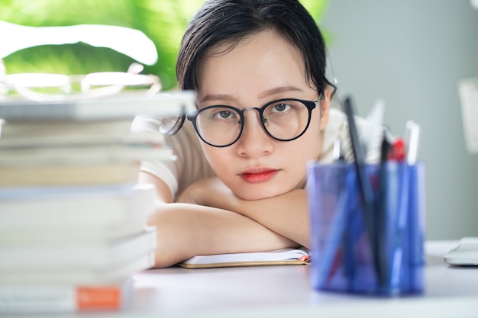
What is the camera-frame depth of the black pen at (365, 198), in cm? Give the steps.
Opposite edges: (347, 96), (379, 281)
Physical size parallel to the image plane ≈ 13.8 cm
Apparent size = √((379 - 347)² + (281 - 96)²) = 188 px
Focal length ≈ 1070 px
Depth = focal length × physical size / apparent size = 1070 × 13.8 / 188 = 78.5 cm
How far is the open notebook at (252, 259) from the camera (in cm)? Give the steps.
Opposite edges: (179, 263), (309, 258)
Physical size parallel to the image plane ≈ 12.0 cm
Apparent size = √((309 - 179)² + (263 - 258)²) = 130 px
Depth = focal length × physical size / apparent size = 1070 × 12.0 / 130 = 98.8 cm
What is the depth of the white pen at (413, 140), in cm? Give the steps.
Opposite edges: (413, 121), (411, 165)
Physical size parallel to the image plane ≈ 3.4 cm
Apparent size = √((413 - 411)² + (165 - 121)²) = 44 px
Depth = focal length × physical size / apparent size = 1070 × 3.4 / 44 = 82.7 cm
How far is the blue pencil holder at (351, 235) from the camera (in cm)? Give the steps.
Opposite edges: (366, 164), (366, 294)
Physical size parallel to the image plane ≈ 9.6 cm
Apparent size = 294 - 164 = 130 px
Depth = focal length × physical size / apparent size = 1070 × 9.6 / 130 = 79.0 cm
